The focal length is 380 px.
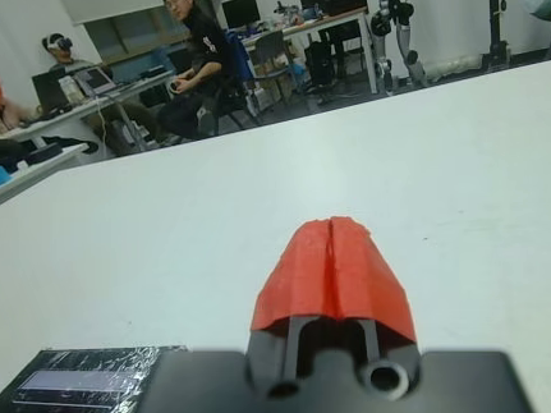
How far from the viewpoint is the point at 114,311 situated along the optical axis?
1.036 ft

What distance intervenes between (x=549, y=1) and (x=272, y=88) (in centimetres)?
210.9

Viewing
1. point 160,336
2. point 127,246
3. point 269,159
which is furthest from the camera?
point 269,159

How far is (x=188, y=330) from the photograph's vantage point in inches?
10.21

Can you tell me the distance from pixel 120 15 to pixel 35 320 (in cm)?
396.4

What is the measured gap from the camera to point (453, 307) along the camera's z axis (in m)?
0.192

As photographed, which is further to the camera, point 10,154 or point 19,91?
point 19,91

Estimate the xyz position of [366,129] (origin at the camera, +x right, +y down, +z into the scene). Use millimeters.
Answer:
(122, -102, 517)

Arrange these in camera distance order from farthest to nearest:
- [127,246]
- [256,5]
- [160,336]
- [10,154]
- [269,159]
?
[256,5]
[10,154]
[269,159]
[127,246]
[160,336]

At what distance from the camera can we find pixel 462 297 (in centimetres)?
19.6

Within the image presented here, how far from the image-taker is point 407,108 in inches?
21.62

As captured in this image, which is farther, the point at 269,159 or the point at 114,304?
the point at 269,159

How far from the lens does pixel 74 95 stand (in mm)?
2892

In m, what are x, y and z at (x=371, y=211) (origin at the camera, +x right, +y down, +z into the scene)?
(0.081, 0.004, 0.318)

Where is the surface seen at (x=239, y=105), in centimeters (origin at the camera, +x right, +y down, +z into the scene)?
(-24.7, -72.0, 296.9)

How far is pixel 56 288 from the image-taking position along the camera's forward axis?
1.282ft

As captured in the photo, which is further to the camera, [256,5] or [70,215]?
[256,5]

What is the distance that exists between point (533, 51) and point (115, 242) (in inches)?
127.65

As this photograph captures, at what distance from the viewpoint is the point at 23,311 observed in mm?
370

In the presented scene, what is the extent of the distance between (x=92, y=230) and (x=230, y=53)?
2609 mm

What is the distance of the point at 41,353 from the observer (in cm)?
24.8

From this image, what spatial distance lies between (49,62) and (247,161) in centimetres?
330.7

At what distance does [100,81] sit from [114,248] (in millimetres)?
2894
